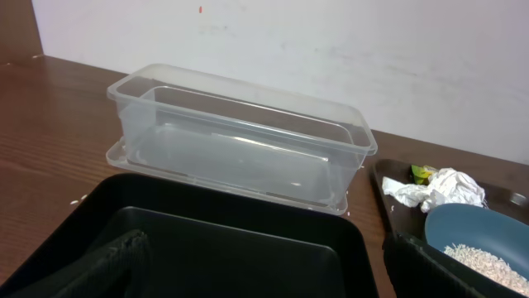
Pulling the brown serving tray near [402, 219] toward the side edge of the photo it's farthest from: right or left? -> left
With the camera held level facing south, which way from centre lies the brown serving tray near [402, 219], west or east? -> west
